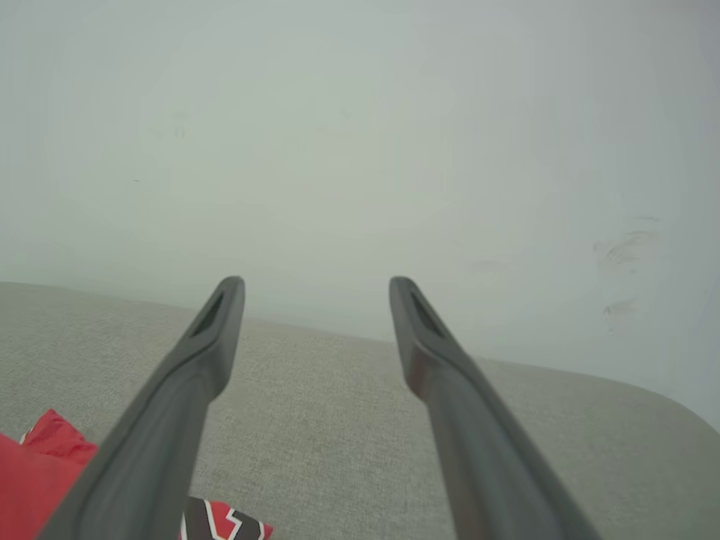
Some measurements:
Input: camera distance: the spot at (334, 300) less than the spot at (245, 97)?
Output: Nope.
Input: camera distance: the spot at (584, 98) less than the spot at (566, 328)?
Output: Yep.
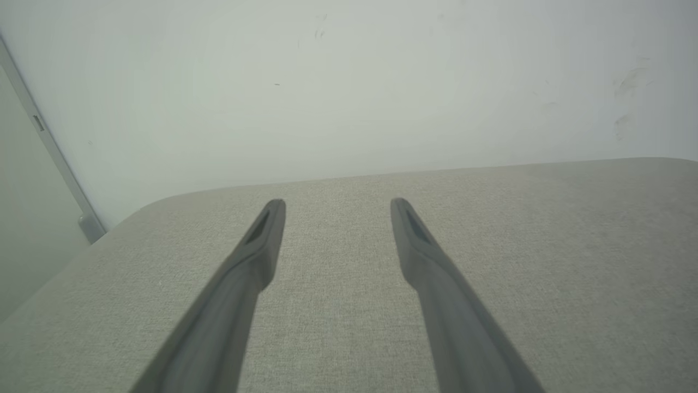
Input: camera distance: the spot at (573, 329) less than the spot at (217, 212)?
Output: Yep.
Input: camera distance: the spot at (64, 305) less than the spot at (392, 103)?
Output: Yep.
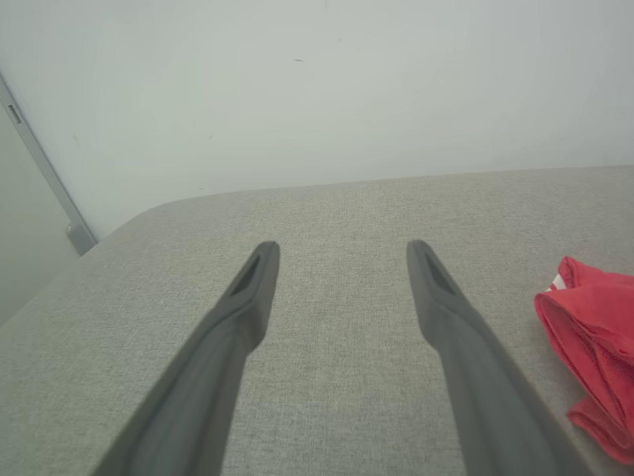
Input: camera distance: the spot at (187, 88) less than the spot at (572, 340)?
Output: Nope.
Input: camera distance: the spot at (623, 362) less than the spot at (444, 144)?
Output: Yep.
